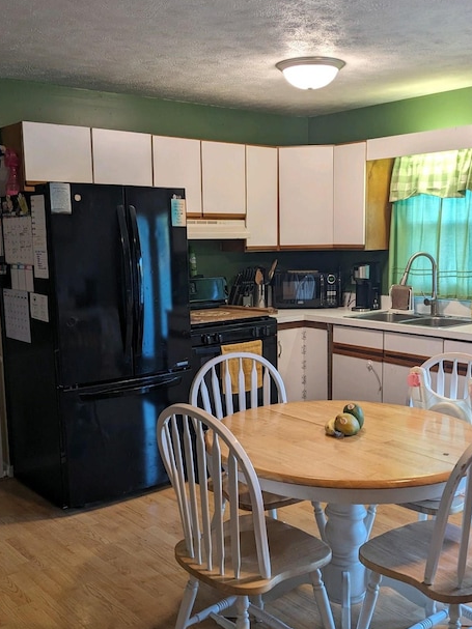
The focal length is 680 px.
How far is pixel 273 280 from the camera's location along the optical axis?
17.0ft

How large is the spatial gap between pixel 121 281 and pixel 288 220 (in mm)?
1770

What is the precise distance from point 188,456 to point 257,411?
0.77m

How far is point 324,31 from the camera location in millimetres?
3118

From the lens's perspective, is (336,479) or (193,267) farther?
(193,267)

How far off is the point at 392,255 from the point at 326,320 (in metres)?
0.78

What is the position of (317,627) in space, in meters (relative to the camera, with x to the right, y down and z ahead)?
(0.30, 1.16, 2.49)

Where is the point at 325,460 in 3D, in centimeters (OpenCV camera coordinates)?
(29, 47, 219)

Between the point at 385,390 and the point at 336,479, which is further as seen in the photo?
the point at 385,390

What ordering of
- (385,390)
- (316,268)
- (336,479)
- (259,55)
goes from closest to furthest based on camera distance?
(336,479) → (259,55) → (385,390) → (316,268)

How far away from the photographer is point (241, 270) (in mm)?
5243

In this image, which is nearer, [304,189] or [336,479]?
[336,479]

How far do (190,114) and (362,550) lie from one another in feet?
11.7

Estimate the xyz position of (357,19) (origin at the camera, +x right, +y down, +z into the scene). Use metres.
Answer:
(0.52, -1.27, 2.94)

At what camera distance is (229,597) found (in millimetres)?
2591

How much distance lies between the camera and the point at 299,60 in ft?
11.8

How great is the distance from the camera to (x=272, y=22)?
2979 mm

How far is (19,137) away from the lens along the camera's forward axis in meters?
3.89

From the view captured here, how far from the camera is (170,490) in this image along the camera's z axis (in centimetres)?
398

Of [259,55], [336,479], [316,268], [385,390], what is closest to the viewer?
[336,479]

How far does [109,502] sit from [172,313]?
1.11 meters

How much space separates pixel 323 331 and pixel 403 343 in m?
0.71

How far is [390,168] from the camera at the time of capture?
4.85 metres
